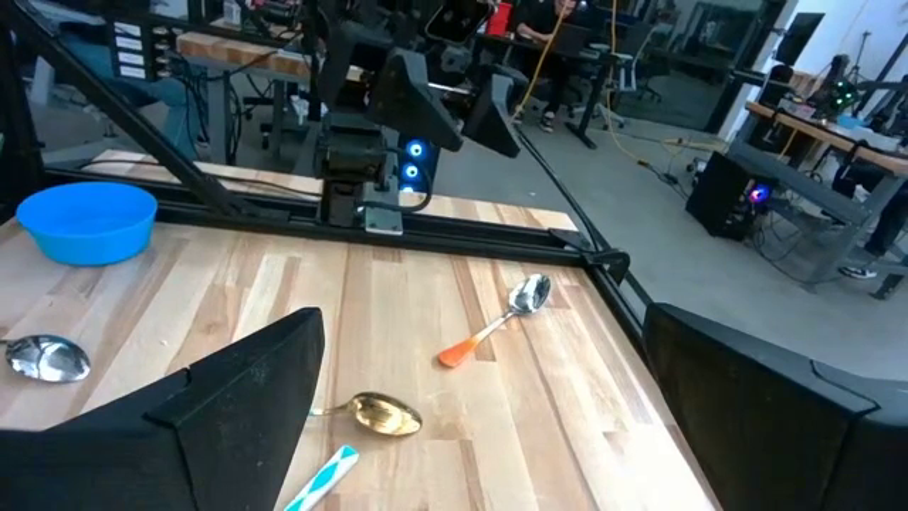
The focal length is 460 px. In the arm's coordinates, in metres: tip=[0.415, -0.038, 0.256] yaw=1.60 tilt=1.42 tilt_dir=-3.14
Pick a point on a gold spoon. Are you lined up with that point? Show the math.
Gold spoon: pixel (383, 412)
Spot straight below the gripper: below the image
Offset right in the image ≈ -0.026 m
Offset up in the image ≈ 0.192 m
Image right, in the arm's axes = (cos(yaw), sin(yaw)) = (cos(1.60), sin(1.60)) = (-0.029, 1.000)
Image up, in the arm's axes = (-sin(yaw), cos(yaw)) = (-1.000, -0.029)
Move = offset right · image right + offset up · image up = -0.026 · (-0.029, 1.000) + 0.192 · (-1.000, -0.029) = (-0.191, -0.032) m
New position = tip + move = (0.415, -0.038) + (-0.191, -0.032) = (0.224, -0.070) m
Distance to move = √((-0.191)² + (-0.032)²) = 0.194 m
Lined up (within 0.02 m)? 0.194 ≥ 0.02, so no
